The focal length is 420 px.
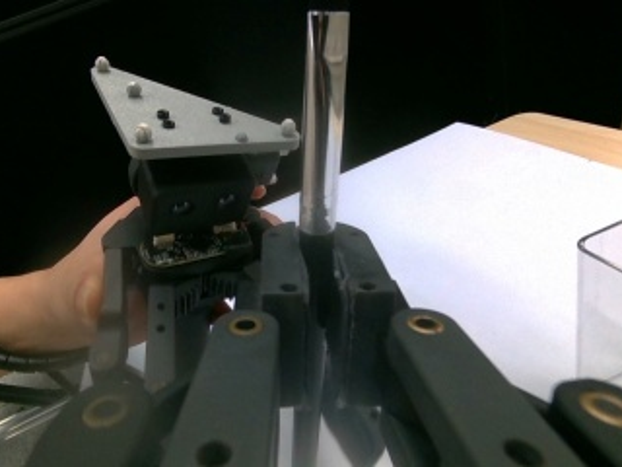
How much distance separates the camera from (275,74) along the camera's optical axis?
110.6 cm

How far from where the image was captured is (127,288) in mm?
160

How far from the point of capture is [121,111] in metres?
0.158

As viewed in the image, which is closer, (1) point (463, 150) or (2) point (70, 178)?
(1) point (463, 150)

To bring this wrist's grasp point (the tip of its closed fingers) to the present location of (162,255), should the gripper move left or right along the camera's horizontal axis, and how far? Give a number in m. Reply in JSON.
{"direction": "left", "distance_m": 0.061}

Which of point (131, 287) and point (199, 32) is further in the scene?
point (199, 32)

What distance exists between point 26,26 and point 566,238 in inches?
42.59

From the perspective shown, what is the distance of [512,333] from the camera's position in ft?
0.905

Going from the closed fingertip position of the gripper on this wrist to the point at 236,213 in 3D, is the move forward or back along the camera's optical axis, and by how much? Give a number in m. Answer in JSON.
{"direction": "forward", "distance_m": 0.073}

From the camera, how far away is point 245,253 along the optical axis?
18.5cm

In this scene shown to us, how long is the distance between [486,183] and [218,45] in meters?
0.843

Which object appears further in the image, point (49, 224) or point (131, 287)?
point (49, 224)

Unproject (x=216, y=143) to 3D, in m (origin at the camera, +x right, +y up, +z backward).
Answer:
(-0.035, 0.033, -0.153)

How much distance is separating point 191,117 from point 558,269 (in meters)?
0.273

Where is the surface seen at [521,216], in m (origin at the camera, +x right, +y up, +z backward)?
(0.176, 0.014, -0.371)

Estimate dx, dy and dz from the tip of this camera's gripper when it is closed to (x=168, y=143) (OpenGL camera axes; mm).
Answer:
(-51, 39, -35)

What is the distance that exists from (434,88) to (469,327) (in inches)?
44.53

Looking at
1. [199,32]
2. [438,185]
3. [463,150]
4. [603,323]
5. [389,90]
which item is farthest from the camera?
[389,90]

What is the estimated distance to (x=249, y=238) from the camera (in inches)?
7.48

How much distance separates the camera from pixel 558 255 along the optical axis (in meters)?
0.320

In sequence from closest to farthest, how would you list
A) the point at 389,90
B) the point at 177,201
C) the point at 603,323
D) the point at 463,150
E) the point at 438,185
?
the point at 177,201
the point at 603,323
the point at 438,185
the point at 463,150
the point at 389,90

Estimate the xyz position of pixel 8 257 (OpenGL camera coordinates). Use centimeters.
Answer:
(-79.6, -6.4, -104.1)

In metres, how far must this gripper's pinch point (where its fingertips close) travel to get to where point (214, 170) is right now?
0.074

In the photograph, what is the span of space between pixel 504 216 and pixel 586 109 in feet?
3.457

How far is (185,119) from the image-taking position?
0.534 feet

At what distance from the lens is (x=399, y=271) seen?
13.97 inches

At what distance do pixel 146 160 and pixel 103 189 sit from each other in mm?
1033
